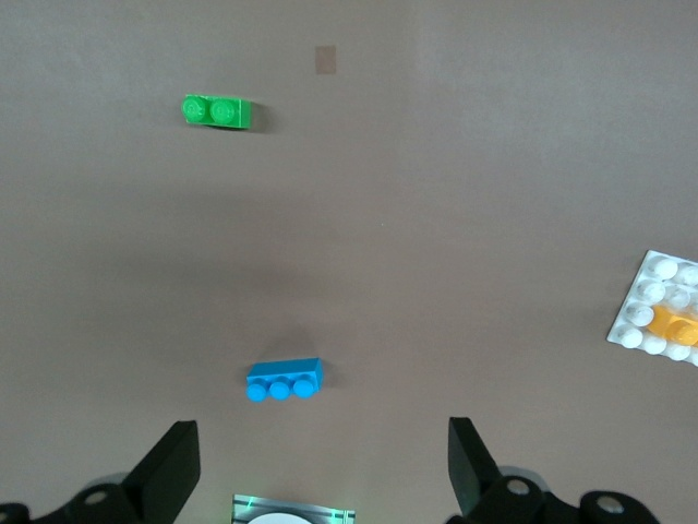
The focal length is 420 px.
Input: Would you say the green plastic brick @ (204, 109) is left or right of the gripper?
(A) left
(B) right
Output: A
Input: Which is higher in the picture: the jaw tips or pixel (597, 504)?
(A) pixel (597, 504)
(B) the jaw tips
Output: B
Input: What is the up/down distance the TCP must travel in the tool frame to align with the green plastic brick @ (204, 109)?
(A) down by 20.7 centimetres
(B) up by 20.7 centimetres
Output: B
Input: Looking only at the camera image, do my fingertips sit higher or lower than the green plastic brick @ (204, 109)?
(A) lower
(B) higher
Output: A
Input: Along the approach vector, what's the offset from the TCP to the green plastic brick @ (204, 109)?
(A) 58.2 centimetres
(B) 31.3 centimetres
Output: B
